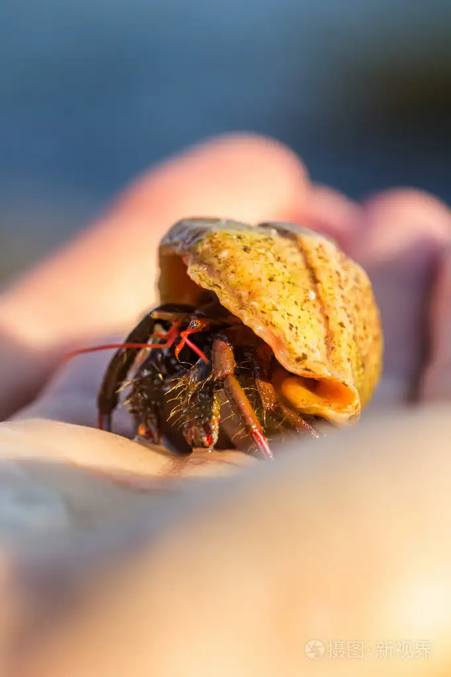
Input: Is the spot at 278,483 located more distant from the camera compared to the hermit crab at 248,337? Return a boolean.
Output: False
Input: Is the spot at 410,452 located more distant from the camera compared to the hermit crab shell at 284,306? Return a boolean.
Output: False
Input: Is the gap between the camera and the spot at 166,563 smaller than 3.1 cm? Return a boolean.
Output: False
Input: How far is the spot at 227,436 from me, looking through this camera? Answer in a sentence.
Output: Relative to the camera, the spot at 227,436 sits at a depth of 0.110 m.
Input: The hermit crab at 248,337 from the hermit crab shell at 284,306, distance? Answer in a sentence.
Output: The 3D distance between the hermit crab at 248,337 and the hermit crab shell at 284,306 comes to 0.009 m.
